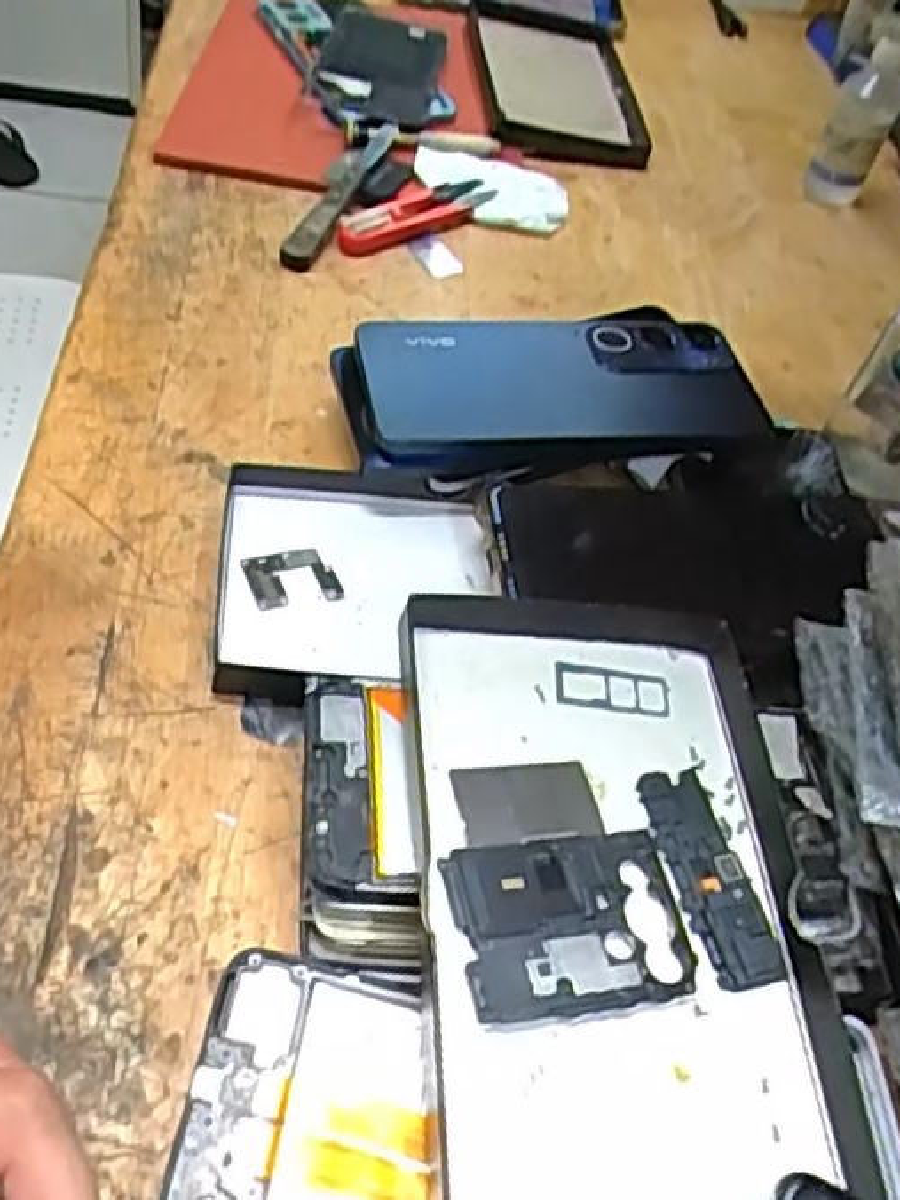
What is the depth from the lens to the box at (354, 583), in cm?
41.2
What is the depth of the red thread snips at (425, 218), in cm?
57.8
